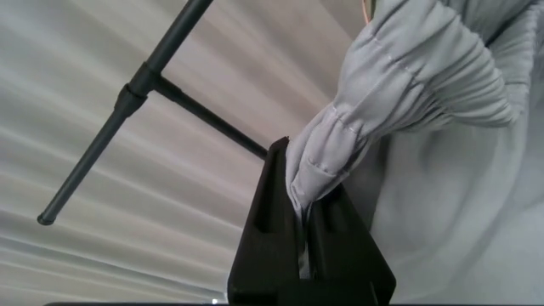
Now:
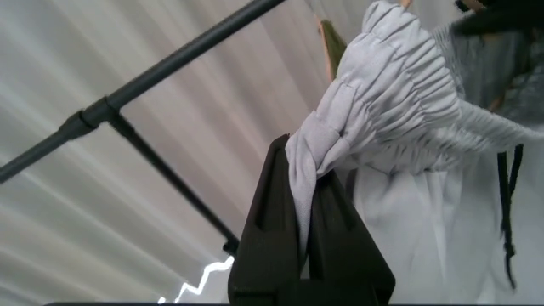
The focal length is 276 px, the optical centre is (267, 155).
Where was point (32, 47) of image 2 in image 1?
[68, 51]
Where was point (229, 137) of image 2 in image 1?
[272, 89]
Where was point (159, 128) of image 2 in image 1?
[202, 99]
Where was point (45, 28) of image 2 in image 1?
[72, 28]
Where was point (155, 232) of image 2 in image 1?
[227, 198]
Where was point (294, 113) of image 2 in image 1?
[333, 44]
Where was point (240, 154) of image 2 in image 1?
[286, 104]
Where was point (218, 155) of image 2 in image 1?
[265, 111]
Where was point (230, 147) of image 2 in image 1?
[275, 99]
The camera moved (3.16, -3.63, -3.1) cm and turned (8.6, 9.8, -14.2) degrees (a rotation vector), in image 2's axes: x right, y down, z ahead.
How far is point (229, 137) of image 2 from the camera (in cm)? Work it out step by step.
Match in image 1: (272, 89)
Lens distortion: small
Corrected for the turn = (272, 89) rotated by (-8.6, -9.8, 14.2) degrees = (236, 128)
Shift in y = 128 - 137 = -9 px, too small to triangulate
Estimated depth ≈ 119.4 cm
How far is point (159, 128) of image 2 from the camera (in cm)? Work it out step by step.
Match in image 1: (202, 99)
Lens distortion: small
Corrected for the turn = (202, 99) rotated by (-8.6, -9.8, 14.2) degrees = (164, 119)
Shift in y = 119 - 128 = -9 px, too small to triangulate
Estimated depth ≈ 109.0 cm
